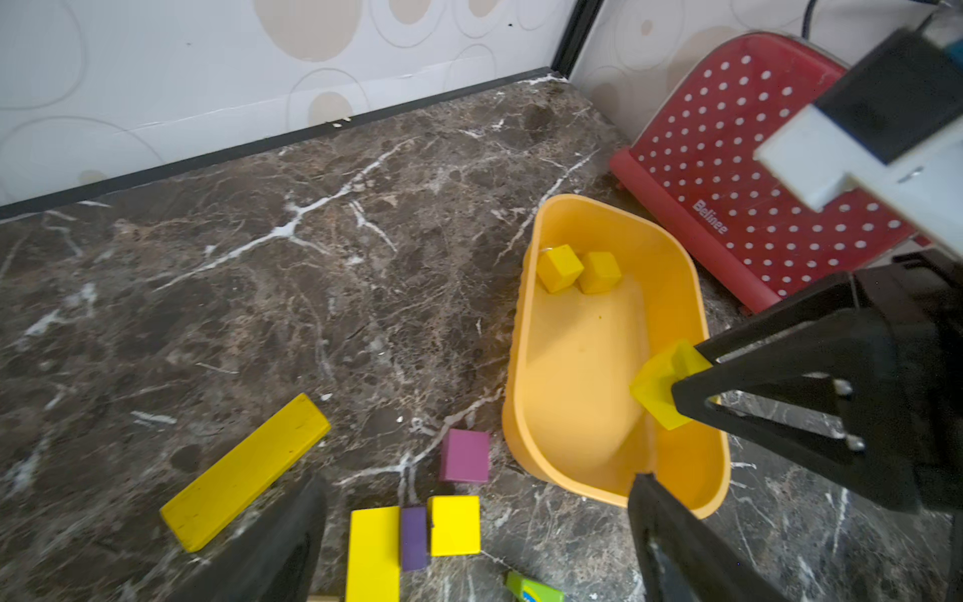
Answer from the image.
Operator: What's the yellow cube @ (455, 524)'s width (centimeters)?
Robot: Around 3.0 cm across.
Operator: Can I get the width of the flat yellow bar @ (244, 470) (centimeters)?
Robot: Approximately 3.2 cm.
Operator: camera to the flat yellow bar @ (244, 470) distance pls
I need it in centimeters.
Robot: Somewhere near 20.7 cm.
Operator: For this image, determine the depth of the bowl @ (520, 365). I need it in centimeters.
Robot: About 23.0 cm from the camera.
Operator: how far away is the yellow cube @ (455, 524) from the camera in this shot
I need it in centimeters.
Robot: I'd estimate 21.0 cm.
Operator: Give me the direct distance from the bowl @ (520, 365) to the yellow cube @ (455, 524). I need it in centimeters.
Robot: I'd say 10.1 cm.
